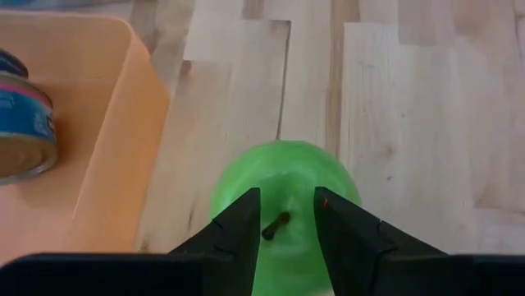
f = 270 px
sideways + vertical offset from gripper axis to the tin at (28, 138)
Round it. 6 in left; 0 in up
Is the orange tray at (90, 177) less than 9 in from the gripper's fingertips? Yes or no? Yes
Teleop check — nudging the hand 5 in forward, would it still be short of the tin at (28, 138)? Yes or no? No
